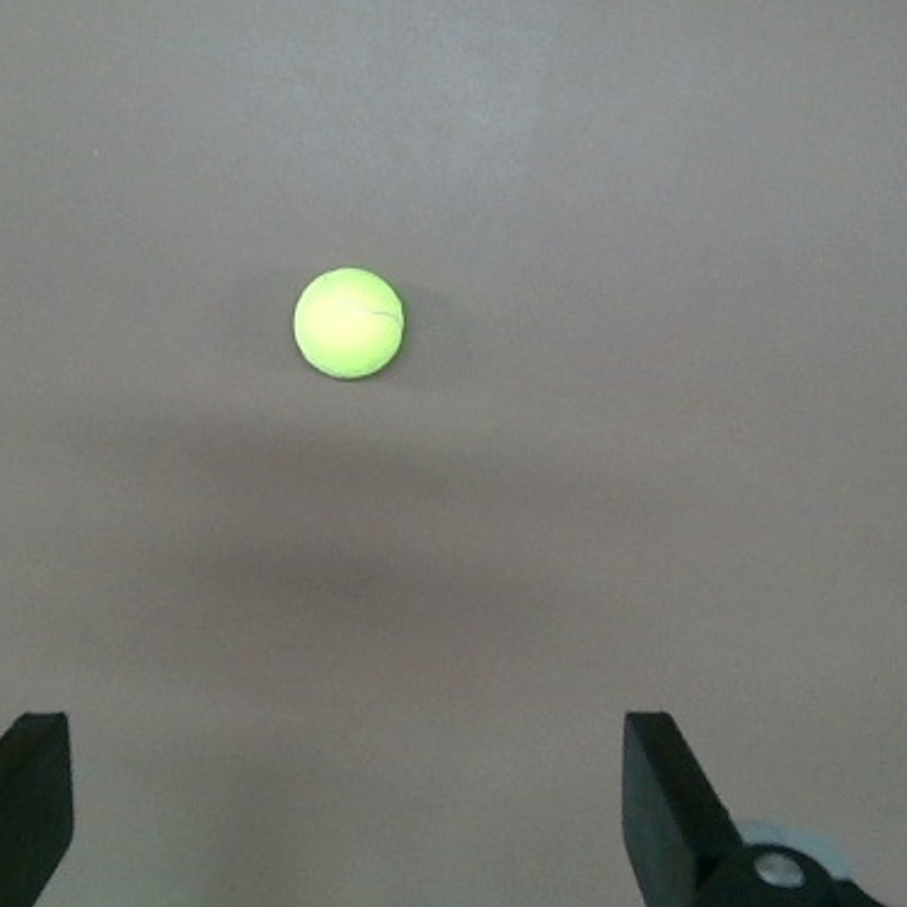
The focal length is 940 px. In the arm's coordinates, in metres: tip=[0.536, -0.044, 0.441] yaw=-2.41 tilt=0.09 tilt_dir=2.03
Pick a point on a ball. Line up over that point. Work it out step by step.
Ball: at (349, 318)
Where the gripper would land: (410, 347)
Error right in the picture: about -0.034 m
Error up in the picture: about 0.026 m
Picture right, in the arm's axes = (cos(yaw), sin(yaw)) = (cos(-2.41), sin(-2.41)) = (-0.744, -0.668)
Picture up, in the arm's axes = (-sin(yaw), cos(yaw)) = (0.668, -0.744)
Move = error right * picture right + error up * picture up = -0.034 * (-0.744, -0.668) + 0.026 * (0.668, -0.744) = (0.043, 0.003) m
Goal = tip + move = (0.536, -0.044) + (0.043, 0.003) = (0.579, -0.041) m
Length of the move = sqrt(0.043^2 + 0.003^2) = 0.043 m
Already lined up (within 0.02 m)? 0.043 >= 0.02, so no
